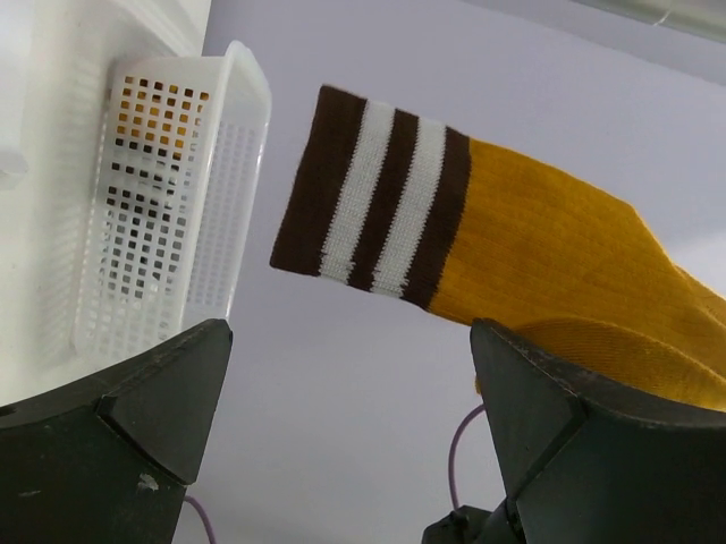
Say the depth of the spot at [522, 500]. 4.2 inches.
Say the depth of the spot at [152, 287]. 15.3 inches.
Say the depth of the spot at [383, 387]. 29.1 inches.
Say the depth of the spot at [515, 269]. 5.7 inches.
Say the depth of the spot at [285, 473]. 29.6 inches.
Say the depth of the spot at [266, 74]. 25.9 inches.
